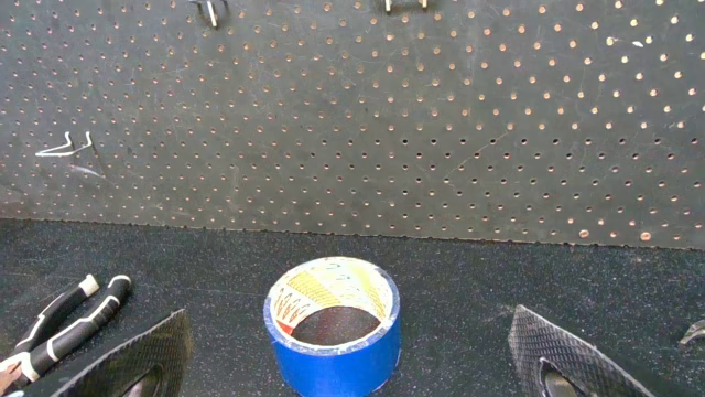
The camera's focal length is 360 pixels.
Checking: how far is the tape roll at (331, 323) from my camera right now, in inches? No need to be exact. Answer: 11 inches
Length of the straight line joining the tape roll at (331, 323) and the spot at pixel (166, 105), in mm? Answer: 269 millimetres
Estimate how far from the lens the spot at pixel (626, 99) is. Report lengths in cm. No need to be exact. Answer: 28 centimetres
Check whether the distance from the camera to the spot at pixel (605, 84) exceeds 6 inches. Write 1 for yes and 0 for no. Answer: 1
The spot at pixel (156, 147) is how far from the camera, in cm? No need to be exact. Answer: 39 centimetres
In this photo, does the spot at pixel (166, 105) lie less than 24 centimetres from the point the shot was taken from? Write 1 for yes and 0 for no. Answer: 0
